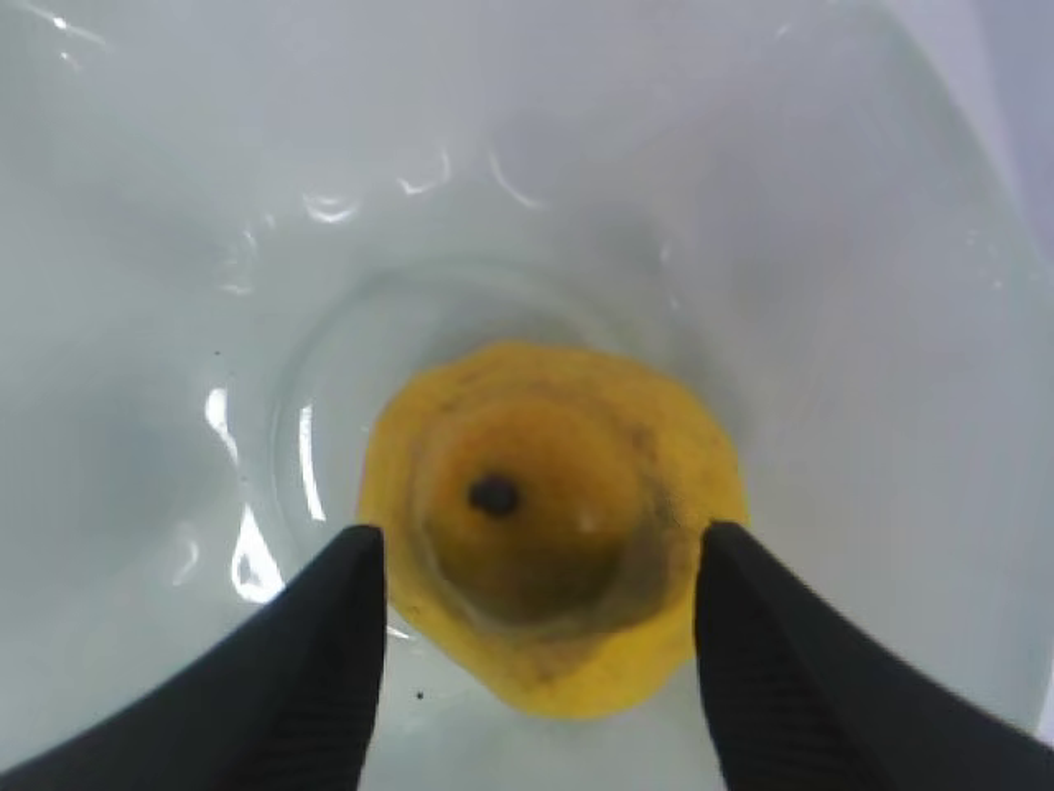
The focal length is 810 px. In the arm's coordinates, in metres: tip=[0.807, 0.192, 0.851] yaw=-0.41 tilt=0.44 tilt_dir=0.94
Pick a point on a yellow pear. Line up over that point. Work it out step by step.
Yellow pear: at (547, 485)
Going straight down, the gripper lands at: (543, 581)
Gap right in the picture ≈ 0.000 m
Gap up in the picture ≈ 0.014 m
Picture right, in the arm's axes = (cos(yaw), sin(yaw)) = (cos(-0.41), sin(-0.41)) = (0.917, -0.399)
Picture up, in the arm's axes = (-sin(yaw), cos(yaw)) = (0.399, 0.917)
Move = gap right * picture right + gap up * picture up = 0.000 * (0.917, -0.399) + 0.014 * (0.399, 0.917) = (0.006, 0.013) m
New position = tip + move = (0.807, 0.192) + (0.006, 0.013) = (0.813, 0.205) m
Distance to move = sqrt(0.006^2 + 0.013^2) = 0.014 m
Lined up before the move (within 0.02 m)? 0.014 < 0.02, so yes
